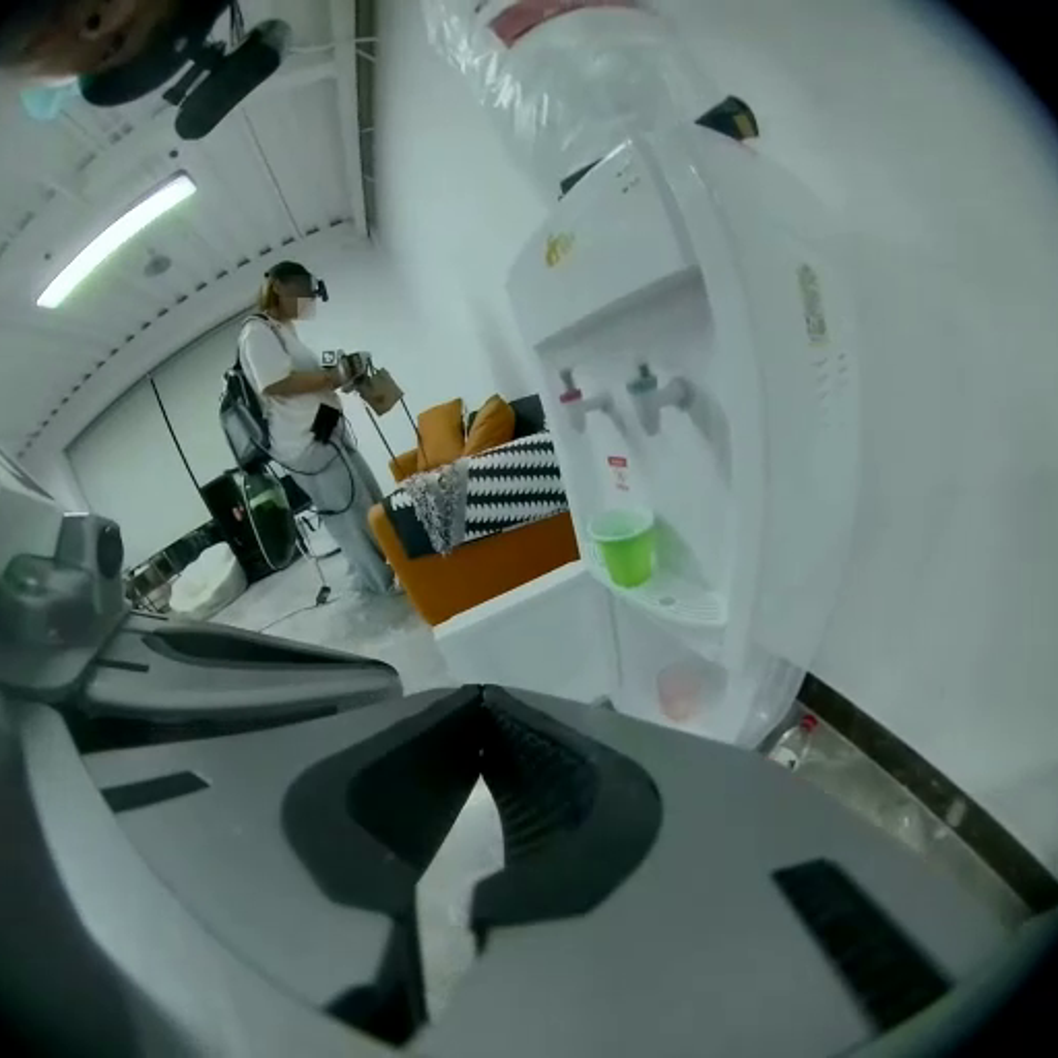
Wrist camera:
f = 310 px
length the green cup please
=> About 8.7 centimetres
